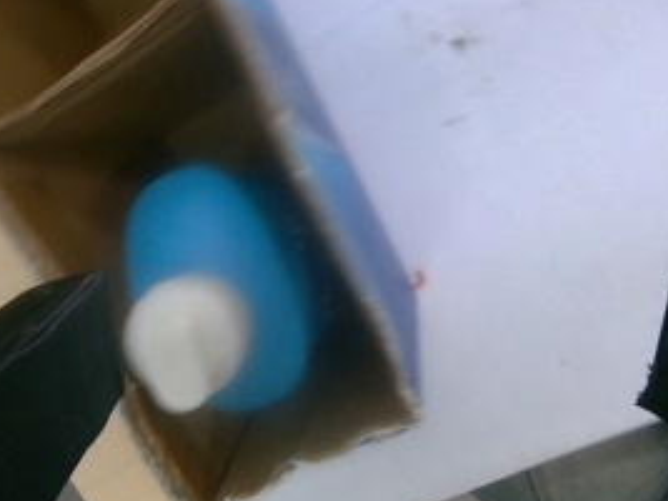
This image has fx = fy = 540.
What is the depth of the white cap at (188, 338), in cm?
14.8
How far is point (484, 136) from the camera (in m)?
0.31
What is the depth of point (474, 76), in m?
0.30
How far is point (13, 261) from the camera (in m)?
0.37
